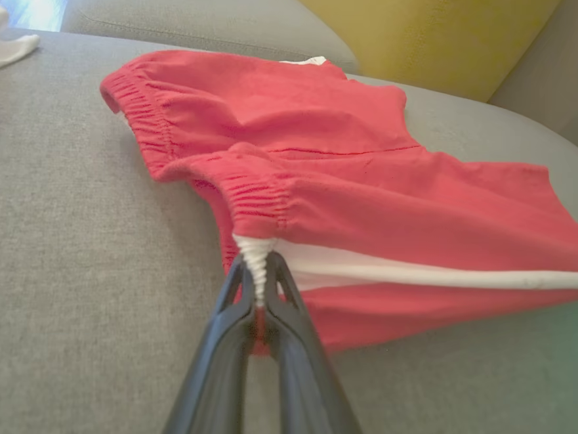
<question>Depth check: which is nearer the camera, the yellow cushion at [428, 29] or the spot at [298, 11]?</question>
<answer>The yellow cushion at [428, 29].</answer>
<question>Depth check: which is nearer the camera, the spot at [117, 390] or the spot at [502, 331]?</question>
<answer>The spot at [117, 390].</answer>
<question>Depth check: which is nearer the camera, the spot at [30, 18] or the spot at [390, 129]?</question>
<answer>The spot at [390, 129].</answer>
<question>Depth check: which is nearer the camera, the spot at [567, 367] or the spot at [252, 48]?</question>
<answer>The spot at [567, 367].</answer>
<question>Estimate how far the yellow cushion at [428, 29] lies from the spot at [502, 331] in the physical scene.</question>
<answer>61.9 cm.</answer>
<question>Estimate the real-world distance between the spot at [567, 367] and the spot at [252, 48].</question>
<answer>58.1 cm.</answer>
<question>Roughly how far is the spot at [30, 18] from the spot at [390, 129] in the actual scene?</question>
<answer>159.3 cm.</answer>
